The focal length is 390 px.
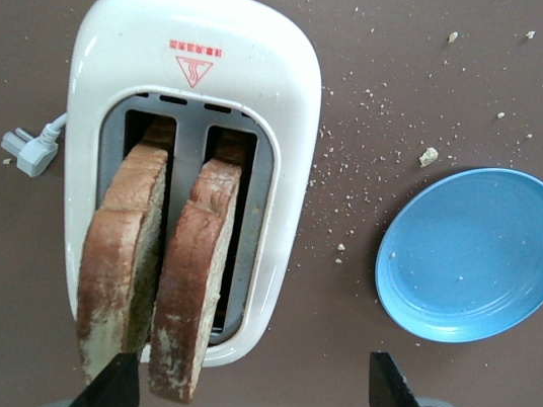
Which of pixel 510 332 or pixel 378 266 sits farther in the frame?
pixel 510 332

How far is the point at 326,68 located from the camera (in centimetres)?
33.9

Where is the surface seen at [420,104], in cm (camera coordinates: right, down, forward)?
(13.5, -8.9, 35.2)

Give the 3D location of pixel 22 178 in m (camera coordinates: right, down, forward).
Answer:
(-0.230, -0.023, 0.365)

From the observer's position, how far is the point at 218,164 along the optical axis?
19.9 cm

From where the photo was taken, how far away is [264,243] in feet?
0.715

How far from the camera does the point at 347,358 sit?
0.453 meters

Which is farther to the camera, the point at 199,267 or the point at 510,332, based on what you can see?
the point at 510,332

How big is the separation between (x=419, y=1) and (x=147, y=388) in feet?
1.607

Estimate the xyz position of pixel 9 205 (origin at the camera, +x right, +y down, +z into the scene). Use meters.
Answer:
(-0.248, 0.002, 0.374)

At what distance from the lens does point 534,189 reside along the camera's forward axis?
0.363 m

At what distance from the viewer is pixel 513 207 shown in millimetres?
380

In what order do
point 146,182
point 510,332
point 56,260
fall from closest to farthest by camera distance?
point 146,182 < point 56,260 < point 510,332

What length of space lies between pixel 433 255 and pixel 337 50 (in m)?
0.225

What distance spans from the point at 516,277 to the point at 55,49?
493 millimetres

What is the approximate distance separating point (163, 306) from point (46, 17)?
290mm

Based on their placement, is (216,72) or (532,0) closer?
(216,72)

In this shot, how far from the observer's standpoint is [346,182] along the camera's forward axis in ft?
1.233

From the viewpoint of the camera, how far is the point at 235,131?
208mm

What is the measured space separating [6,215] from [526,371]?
0.608 meters

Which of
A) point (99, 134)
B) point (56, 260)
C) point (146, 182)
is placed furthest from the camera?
point (56, 260)

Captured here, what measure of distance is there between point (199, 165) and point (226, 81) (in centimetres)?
4.5

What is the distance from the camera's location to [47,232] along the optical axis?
0.385 meters
